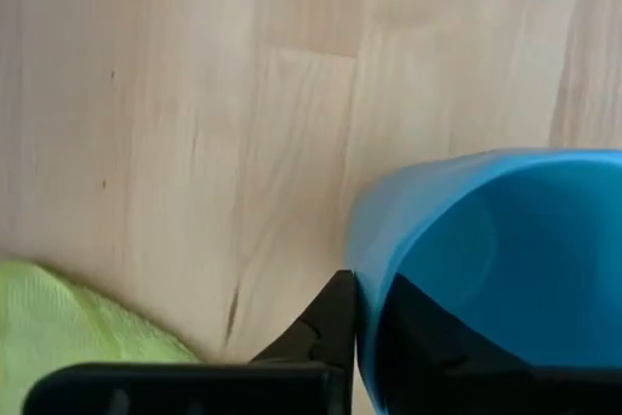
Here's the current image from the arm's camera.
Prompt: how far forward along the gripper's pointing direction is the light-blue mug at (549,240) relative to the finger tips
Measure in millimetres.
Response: 30

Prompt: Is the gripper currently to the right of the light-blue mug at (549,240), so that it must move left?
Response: No.

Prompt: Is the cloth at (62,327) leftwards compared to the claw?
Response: Yes.

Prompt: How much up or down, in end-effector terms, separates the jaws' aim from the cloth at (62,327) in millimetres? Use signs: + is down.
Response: 45

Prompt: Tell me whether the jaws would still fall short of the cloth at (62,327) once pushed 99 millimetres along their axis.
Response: No.

